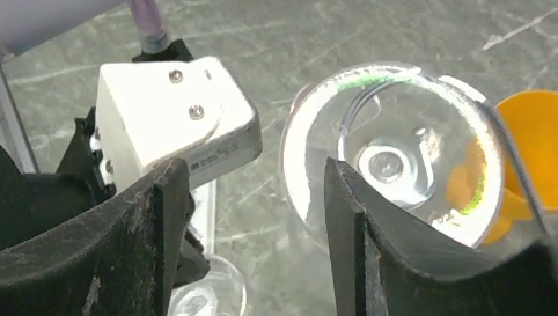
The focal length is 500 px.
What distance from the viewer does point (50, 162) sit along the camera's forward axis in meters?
0.534

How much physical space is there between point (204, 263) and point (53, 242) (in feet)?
0.759

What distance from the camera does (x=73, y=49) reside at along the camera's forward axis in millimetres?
578

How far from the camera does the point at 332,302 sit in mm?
471

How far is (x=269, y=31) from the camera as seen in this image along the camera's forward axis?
0.566 meters

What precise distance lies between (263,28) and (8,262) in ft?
1.709

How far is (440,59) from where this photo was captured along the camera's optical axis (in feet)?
1.773

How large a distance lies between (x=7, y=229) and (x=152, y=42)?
3.54 inches

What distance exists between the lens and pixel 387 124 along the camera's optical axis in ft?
0.595

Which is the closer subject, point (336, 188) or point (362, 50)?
point (336, 188)

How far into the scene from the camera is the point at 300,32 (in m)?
0.563

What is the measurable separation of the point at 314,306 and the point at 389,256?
1.357ft

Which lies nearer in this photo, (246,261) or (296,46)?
(246,261)

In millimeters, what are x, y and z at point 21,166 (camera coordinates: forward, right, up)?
(532, -274, -8)

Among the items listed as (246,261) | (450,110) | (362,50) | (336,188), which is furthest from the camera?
(362,50)

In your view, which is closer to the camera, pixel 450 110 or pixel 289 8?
pixel 450 110

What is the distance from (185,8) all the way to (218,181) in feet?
0.718

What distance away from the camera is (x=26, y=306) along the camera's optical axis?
55mm

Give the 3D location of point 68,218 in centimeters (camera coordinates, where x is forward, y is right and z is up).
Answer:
(21.1, -8.8, -2.5)

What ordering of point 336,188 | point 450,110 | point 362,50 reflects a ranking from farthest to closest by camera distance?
point 362,50, point 450,110, point 336,188

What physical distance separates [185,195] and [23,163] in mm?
459

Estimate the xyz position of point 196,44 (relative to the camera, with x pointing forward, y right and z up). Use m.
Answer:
(0.568, -0.096, 0.131)

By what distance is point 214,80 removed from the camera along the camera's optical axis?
185 mm
